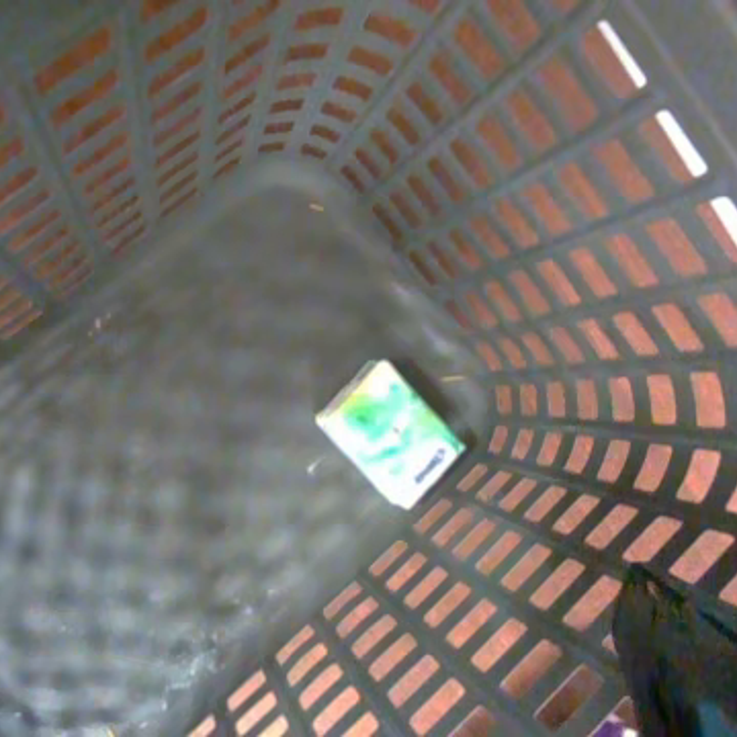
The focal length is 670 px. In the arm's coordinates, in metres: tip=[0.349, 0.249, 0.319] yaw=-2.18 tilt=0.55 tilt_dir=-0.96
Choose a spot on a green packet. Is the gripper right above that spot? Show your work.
Green packet: pixel (379, 420)
Going straight down, the gripper lands at: (184, 455)
Error right in the picture ≈ 0.107 m
Error up in the picture ≈ 0.021 m
Picture right, in the arm's axes = (cos(yaw), sin(yaw)) = (cos(-2.18), sin(-2.18)) = (-0.572, -0.820)
Picture up, in the arm's axes = (-sin(yaw), cos(yaw)) = (0.820, -0.572)
Move = error right * picture right + error up * picture up = 0.107 * (-0.572, -0.820) + 0.021 * (0.820, -0.572) = (-0.044, -0.100) m
Goal = tip + move = (0.349, 0.249) + (-0.044, -0.100) = (0.305, 0.149) m
Distance to move = sqrt((-0.044)^2 + (-0.100)^2) = 0.109 m
Lined up (within 0.02 m)? 0.109 >= 0.02, so no
